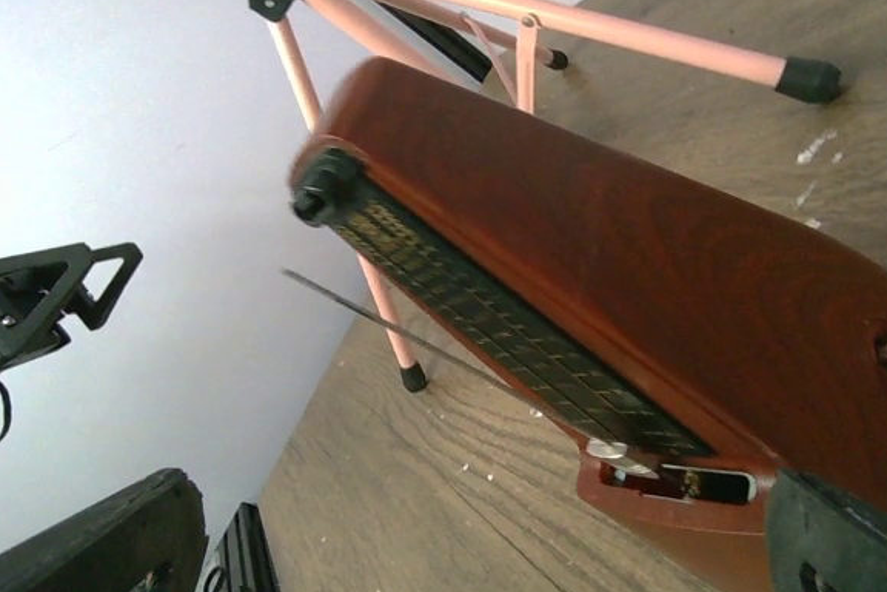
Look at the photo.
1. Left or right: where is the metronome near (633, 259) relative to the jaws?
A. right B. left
A. right
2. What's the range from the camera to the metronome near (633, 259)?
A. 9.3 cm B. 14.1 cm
B. 14.1 cm
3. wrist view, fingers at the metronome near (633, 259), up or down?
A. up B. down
A. up
